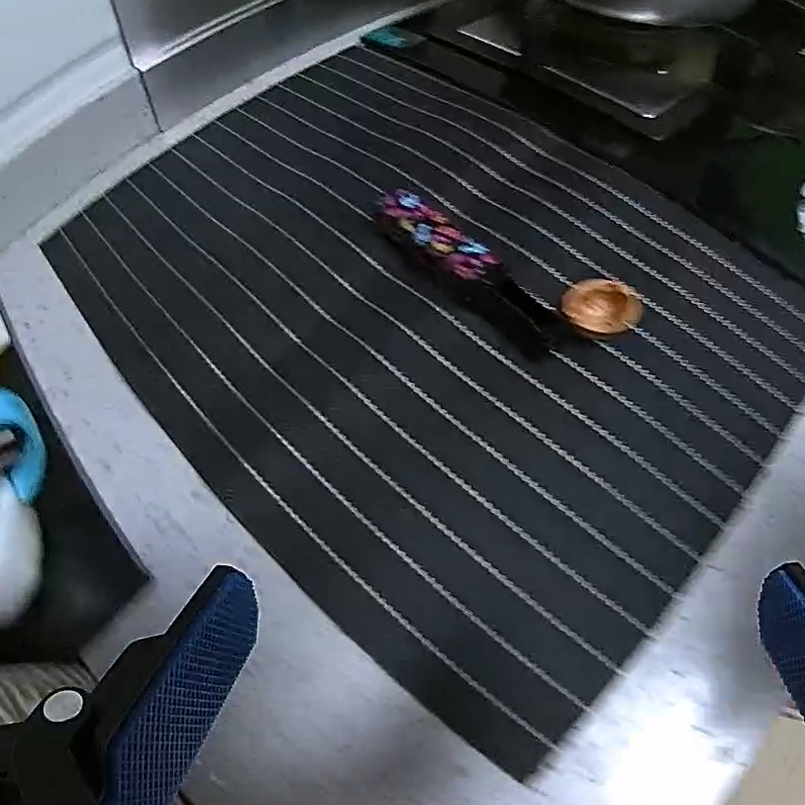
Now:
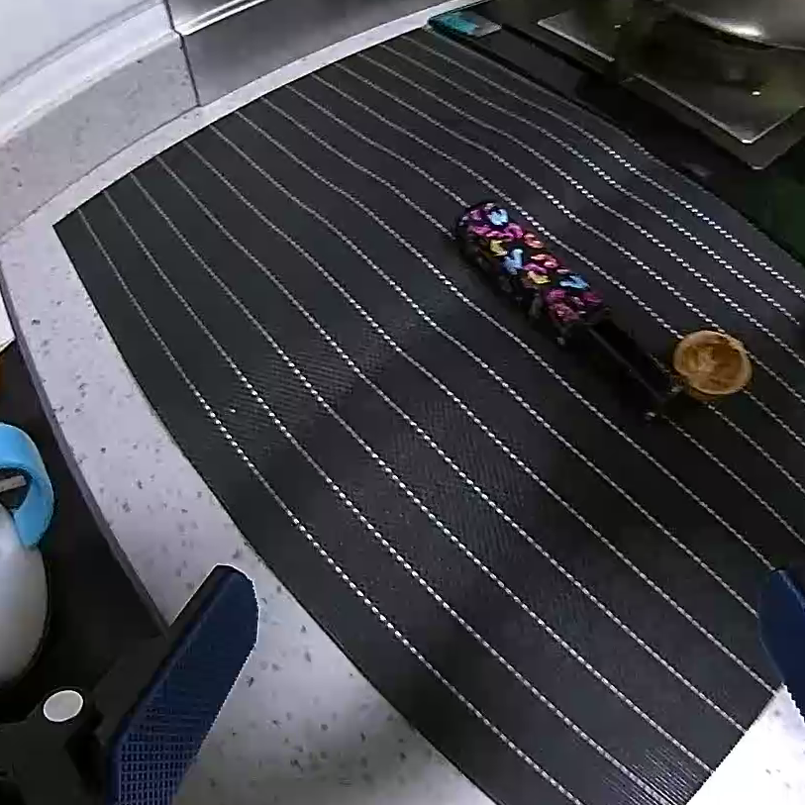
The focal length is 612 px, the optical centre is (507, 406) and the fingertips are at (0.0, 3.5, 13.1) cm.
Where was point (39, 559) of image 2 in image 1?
[33, 515]
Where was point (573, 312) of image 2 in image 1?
[472, 272]
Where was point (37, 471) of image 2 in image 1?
[31, 431]
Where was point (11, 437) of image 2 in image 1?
[10, 400]
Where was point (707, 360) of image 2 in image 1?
[600, 305]
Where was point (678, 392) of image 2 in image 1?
[567, 331]
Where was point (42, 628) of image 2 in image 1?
[35, 574]
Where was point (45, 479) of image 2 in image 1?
[38, 439]
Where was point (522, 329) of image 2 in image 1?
[433, 292]
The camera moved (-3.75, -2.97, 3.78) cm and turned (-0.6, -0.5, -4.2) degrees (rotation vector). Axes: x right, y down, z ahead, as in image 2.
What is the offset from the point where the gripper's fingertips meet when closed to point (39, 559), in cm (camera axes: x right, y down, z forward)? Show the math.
Match in image 1: (33, 515)
Lens distortion: too large to triangulate
Depth by eye ≈ 18.8 cm
Right of the camera ≈ -19.0 cm
Down from the camera ≈ 6.2 cm
Offset = (right, down, depth) - fingertips = (-19.0, 6.2, 18.8) - (0.0, 3.5, 13.1) = (-19.0, 2.7, 5.7) cm
Would the fingertips close on that exact spot? no
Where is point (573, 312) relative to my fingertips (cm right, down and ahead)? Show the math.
Match in image 1: (472, 272)
Lens distortion: small
Without the rotation = (472, 272) rotated by (0.6, 0.5, 4.2) degrees = (487, 263)
Parallax in x = 487 - 573 = -86 px
Pixels from centre = 487 - 507 = -20 px
Depth = (focal length × move right - pixels from centre × move ahead) / parallax = (612 × (-3.75) - (-20) × 3.78) / (-86) = (-2295 - (-75.6)) / (-86) = -2219.4 / (-86) = 25.8 cm
Right of the camera = (x - centre x) × depth / focal length = (573 - 507) × 25.8 / 612 = 2.8 cm
Down from the camera = (y - centre y) × depth / focal length = (312 - 406) × 25.8 / 612 = -4.0 cm
Offset = (right, down, depth) - fingertips = (2.8, -4.0, 25.8) - (0.0, 3.5, 13.1) = (2.8, -7.5, 12.7) cm
Would the fingertips close on that exact spot? no
